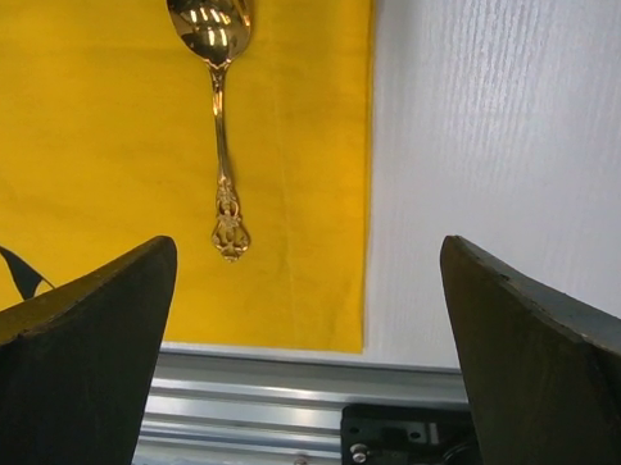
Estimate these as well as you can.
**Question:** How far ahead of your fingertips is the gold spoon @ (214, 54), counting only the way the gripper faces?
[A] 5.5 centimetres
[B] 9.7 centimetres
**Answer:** B

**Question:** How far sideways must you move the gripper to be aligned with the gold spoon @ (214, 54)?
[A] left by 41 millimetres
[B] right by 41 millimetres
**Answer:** A

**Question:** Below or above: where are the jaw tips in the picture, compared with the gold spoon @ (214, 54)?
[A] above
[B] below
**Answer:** B

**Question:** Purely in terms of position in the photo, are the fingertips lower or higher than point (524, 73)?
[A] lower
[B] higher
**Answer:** A

